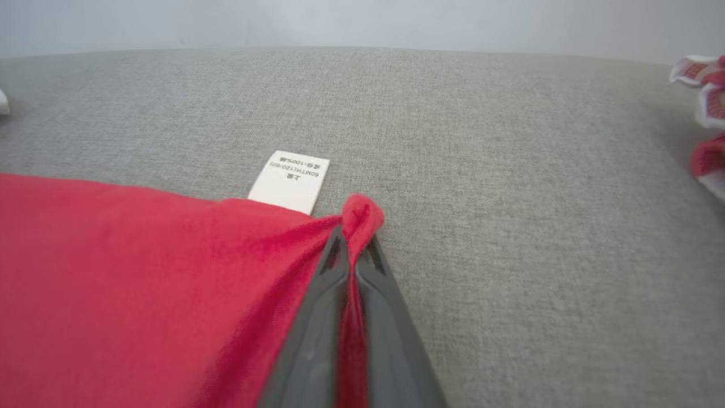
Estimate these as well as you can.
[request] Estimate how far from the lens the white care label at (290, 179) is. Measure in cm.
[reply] ~12.8 centimeters.
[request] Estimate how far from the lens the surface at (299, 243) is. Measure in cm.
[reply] ~10.8 centimeters.
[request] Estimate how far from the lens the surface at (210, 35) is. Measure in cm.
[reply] ~37.2 centimeters.
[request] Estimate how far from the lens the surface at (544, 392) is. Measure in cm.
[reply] ~8.0 centimeters.
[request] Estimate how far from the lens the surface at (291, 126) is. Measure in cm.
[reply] ~15.3 centimeters.
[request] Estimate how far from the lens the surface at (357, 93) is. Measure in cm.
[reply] ~17.0 centimeters.
